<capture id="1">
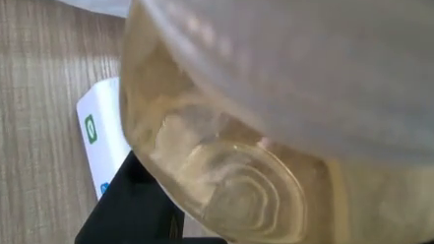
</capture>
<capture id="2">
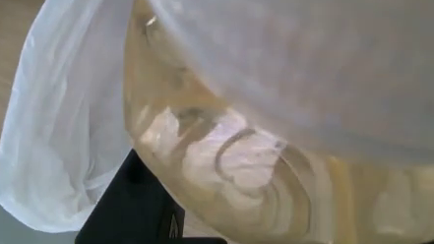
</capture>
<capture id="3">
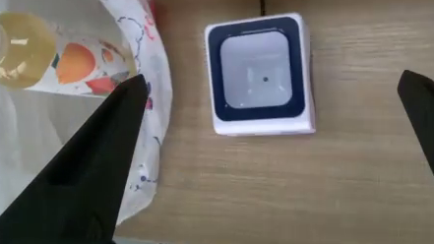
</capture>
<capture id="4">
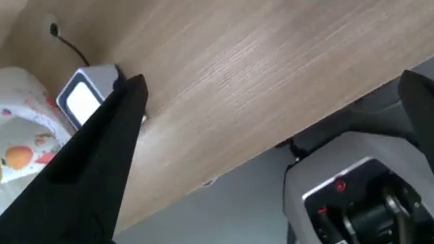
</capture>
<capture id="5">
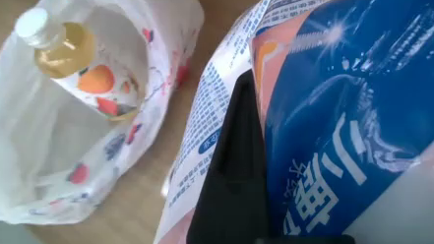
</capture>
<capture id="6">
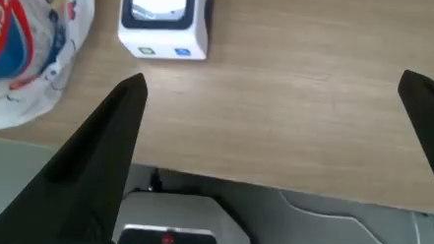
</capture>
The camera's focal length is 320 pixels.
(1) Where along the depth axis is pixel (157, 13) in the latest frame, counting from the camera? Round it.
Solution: About 37 cm.
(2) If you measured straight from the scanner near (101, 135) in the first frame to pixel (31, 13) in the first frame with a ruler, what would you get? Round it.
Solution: It's about 11 cm.
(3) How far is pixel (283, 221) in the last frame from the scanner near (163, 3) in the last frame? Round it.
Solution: Around 92 cm.
